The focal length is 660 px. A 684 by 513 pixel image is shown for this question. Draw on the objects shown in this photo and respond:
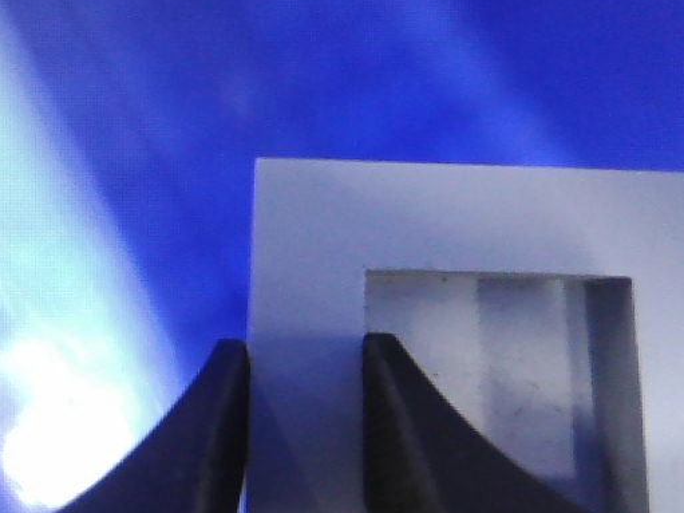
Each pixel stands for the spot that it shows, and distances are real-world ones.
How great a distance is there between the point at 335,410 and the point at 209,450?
36 millimetres

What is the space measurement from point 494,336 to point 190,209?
5.76 inches

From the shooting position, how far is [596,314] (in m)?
0.131

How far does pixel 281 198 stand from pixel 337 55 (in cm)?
17.2

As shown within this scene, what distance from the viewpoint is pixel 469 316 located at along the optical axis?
0.130 metres

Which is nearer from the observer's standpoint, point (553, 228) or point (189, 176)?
point (553, 228)

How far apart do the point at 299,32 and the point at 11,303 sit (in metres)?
0.154

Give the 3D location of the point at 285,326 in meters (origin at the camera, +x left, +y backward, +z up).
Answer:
(0.010, -0.114, -0.012)

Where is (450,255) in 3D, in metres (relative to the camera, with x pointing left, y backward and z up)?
(-0.019, -0.120, 0.000)

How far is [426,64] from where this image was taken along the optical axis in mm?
280

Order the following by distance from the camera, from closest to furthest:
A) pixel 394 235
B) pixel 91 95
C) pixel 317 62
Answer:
1. pixel 394 235
2. pixel 91 95
3. pixel 317 62

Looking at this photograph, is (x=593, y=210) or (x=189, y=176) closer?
(x=593, y=210)

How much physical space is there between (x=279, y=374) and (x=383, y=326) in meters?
0.024

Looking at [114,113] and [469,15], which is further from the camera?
[469,15]

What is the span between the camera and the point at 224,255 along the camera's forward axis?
0.242 metres

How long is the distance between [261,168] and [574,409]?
0.246ft

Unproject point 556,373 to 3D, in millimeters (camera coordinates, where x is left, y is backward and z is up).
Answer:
(-41, -131, -22)

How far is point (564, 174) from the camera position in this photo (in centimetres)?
12.5

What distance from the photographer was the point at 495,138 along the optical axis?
0.276m

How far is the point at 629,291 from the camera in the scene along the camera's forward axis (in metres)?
0.123

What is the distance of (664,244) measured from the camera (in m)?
0.125

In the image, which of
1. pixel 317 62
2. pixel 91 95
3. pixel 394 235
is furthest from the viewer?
pixel 317 62

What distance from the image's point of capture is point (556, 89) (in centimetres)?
28.1
